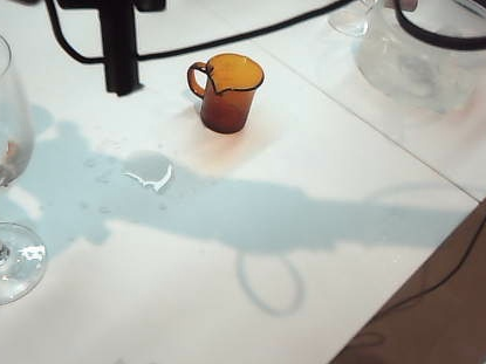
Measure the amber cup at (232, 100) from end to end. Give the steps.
Physical size: about 7.7 cm
Edges: (217, 55), (242, 126)
Size in pixels = sqrt((242 - 217)^2 + (126 - 55)^2) = 75 px
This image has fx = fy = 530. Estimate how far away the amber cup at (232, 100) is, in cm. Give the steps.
Distance = focal length * physical size / size in pixels = 530 * 7.7 / 75 = 54.4 cm
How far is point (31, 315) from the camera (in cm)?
40.0
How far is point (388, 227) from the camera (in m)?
0.50
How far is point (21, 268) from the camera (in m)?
0.42
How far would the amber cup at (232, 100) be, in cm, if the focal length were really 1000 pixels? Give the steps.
Distance = focal length * physical size / size in pixels = 1000 * 7.7 / 75 = 102.7 cm
